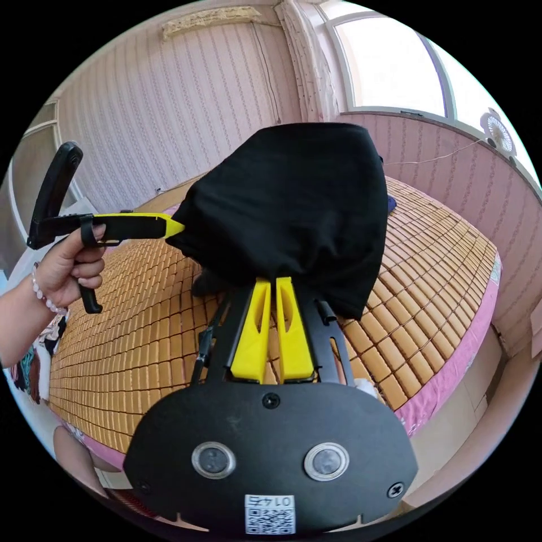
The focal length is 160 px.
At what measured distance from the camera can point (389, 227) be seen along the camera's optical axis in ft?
0.919

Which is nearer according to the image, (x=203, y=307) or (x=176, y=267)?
(x=203, y=307)

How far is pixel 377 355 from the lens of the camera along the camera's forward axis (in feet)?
0.476

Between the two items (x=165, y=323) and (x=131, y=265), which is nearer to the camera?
(x=165, y=323)

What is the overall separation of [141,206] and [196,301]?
1734 millimetres

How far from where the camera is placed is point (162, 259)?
38.0 centimetres

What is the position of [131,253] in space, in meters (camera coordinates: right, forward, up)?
(-0.567, 0.488, 0.097)

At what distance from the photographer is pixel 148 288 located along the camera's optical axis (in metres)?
0.313

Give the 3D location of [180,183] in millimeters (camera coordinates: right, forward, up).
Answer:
(-916, 1287, 940)

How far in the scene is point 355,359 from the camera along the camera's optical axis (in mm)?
151

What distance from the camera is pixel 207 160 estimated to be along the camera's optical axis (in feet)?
4.211

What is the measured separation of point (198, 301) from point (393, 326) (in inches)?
11.48

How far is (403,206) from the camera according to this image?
13.05 inches

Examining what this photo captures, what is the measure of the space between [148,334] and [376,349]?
0.352 m

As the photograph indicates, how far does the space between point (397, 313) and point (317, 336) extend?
0.572 feet

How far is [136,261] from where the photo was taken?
1.392 feet

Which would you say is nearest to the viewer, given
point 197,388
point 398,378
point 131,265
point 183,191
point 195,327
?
point 197,388

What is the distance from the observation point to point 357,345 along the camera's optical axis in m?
0.161

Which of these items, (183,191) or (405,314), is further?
(183,191)

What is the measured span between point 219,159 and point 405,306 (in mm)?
1835

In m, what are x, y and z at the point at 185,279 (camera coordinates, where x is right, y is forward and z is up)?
(-0.178, 0.300, -0.003)

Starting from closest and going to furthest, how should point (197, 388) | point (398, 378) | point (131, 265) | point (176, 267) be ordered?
point (197, 388) → point (398, 378) → point (176, 267) → point (131, 265)

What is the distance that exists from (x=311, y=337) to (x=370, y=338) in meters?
0.140
